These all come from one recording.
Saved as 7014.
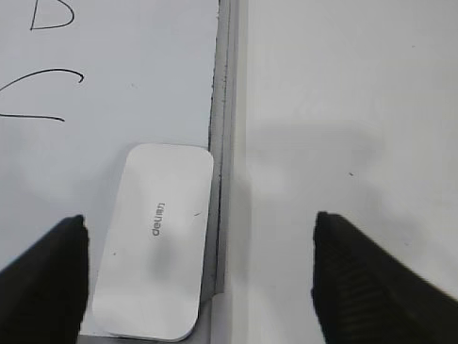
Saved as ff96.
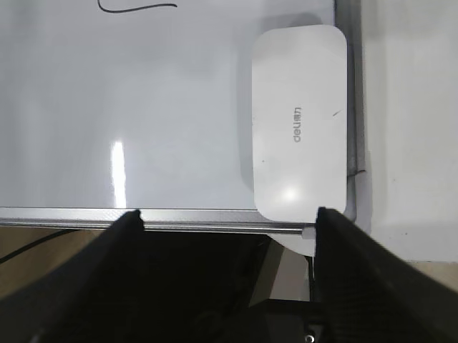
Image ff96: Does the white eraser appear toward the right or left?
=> right
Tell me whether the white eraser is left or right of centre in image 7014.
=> left
